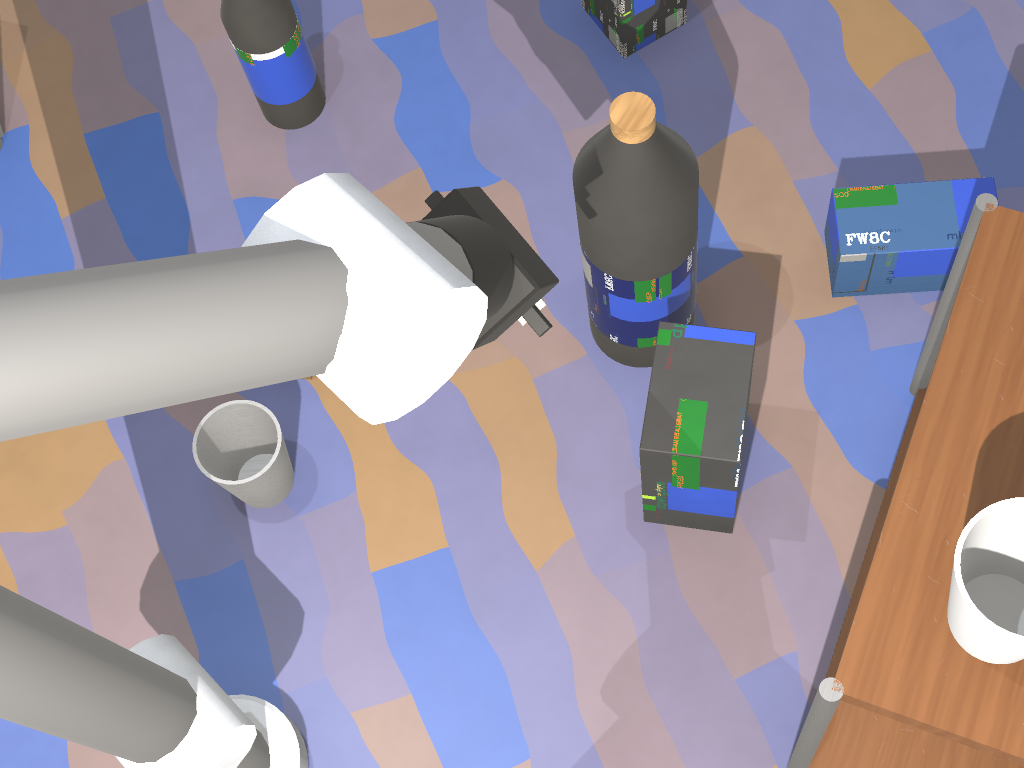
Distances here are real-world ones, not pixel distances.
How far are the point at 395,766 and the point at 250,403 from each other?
0.30 metres

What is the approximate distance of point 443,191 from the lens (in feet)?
4.39

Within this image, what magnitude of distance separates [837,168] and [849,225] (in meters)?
0.12

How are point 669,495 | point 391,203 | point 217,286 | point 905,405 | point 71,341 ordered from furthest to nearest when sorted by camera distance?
point 391,203
point 905,405
point 669,495
point 217,286
point 71,341

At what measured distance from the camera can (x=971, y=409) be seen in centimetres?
89.7

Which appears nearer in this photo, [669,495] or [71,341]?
[71,341]

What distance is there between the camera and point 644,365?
49.18 inches

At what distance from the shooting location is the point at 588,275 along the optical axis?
1.15 metres

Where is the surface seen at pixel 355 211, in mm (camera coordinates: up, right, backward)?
(75, -68, -657)

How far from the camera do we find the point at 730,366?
1071 mm

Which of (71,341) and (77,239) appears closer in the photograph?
(71,341)

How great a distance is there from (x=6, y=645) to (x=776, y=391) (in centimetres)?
70.0

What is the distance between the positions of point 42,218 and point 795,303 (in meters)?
0.67

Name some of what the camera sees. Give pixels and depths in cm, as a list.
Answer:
- bottle (637,229): 104.1 cm

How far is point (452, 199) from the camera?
804mm

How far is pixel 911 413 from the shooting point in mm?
1196

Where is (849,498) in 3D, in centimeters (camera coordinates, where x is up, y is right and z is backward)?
(-9.0, 26.5, -119.1)

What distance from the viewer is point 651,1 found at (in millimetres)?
1325
